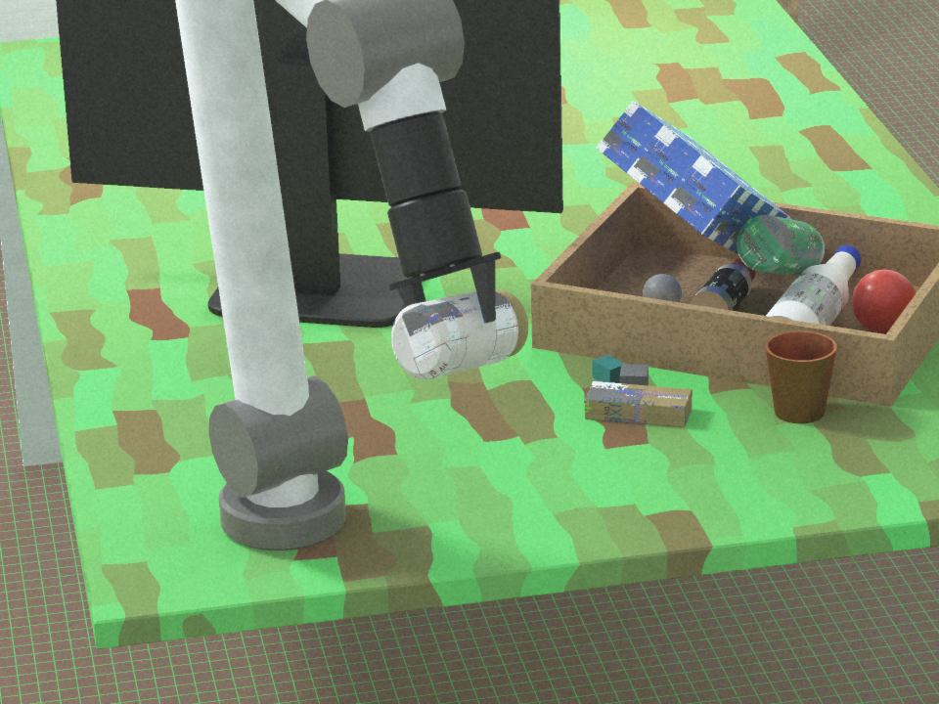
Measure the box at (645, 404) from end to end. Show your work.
Real span ≈ 10.9 cm
Opposite edges: (585, 399), (691, 408)
Span in pixels = √((691 − 585)² + (408 − 399)²) = 106 px
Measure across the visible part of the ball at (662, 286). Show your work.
Real span ≈ 4.0 cm
Opposite edges: (644, 284), (681, 289)
Span in pixels = √((681 − 644)² + (289 − 284)²) = 37 px
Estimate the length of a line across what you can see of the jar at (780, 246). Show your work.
Real span ≈ 5.9 cm
Opposite edges: (776, 273), (785, 218)
Span in pixels = √((785 − 776)² + (273 − 218)²) = 56 px
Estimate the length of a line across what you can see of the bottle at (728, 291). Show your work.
Real span ≈ 4.1 cm
Opposite edges: (711, 277), (740, 301)
Span in pixels = √((740 − 711)² + (301 − 277)²) = 38 px
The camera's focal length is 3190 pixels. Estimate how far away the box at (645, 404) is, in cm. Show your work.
Distance from the camera = focal length × real span ÷ span in pixels = 3190 × 10.9 ÷ 106 = 328.0 cm
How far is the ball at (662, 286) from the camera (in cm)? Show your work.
Distance from the camera = focal length × real span ÷ span in pixels = 3190 × 4.0 ÷ 37 = 344.9 cm
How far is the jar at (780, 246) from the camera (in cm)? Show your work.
Distance from the camera = focal length × real span ÷ span in pixels = 3190 × 5.9 ÷ 56 = 336.1 cm
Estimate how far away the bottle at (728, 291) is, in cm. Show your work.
Distance from the camera = focal length × real span ÷ span in pixels = 3190 × 4.1 ÷ 38 = 344.2 cm
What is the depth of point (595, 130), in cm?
399.2
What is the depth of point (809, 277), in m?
3.424
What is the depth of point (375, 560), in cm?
301.9
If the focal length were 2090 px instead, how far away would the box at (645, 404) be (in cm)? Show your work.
Distance from the camera = focal length × real span ÷ span in pixels = 2090 × 10.9 ÷ 106 = 214.9 cm
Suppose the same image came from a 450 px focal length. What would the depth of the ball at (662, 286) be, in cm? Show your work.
Distance from the camera = focal length × real span ÷ span in pixels = 450 × 4.0 ÷ 37 = 48.6 cm
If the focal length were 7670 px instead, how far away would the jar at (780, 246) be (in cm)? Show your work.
Distance from the camera = focal length × real span ÷ span in pixels = 7670 × 5.9 ÷ 56 = 808.1 cm
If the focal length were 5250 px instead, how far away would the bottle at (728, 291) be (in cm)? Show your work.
Distance from the camera = focal length × real span ÷ span in pixels = 5250 × 4.1 ÷ 38 = 566.4 cm
